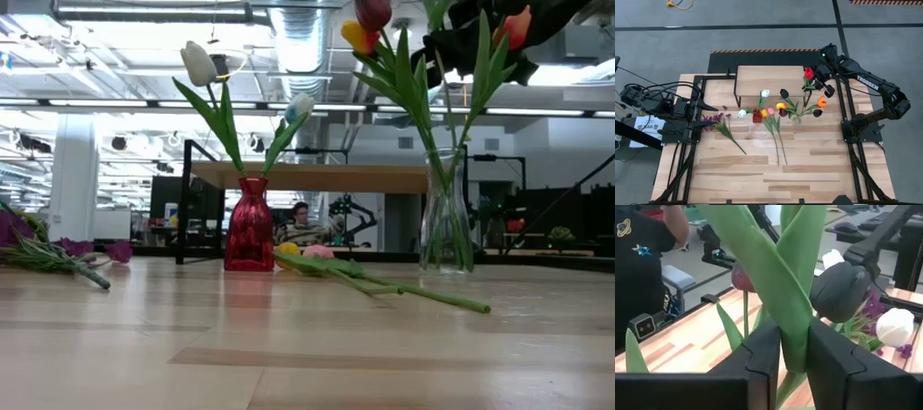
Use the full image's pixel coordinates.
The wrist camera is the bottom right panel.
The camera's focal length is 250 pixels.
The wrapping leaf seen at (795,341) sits 1.6 cm from the gripper's fingertips.
